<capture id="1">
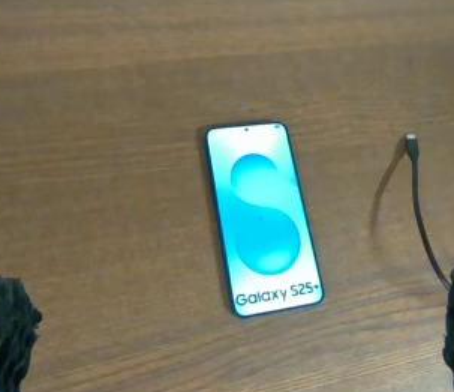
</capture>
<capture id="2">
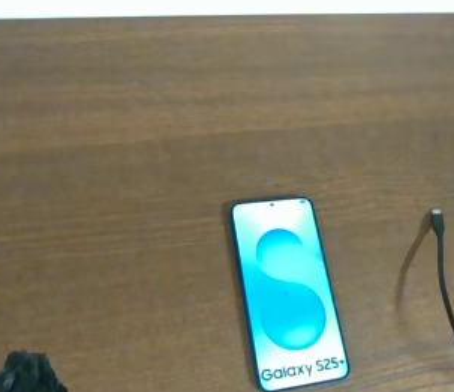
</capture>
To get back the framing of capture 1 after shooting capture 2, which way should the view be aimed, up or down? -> down
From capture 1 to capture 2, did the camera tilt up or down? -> up
